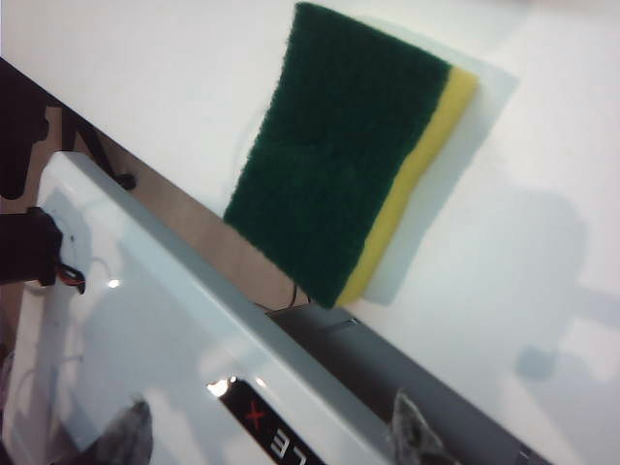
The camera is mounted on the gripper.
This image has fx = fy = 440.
the sponge seen at x=364, y=108 sideways distance from gripper - Right by 2.5 cm
the sponge seen at x=364, y=108 along-axis offset from the jaw tips - 9.8 cm
tool-frame up/down offset to the sponge seen at x=364, y=108 - Up by 3.6 cm
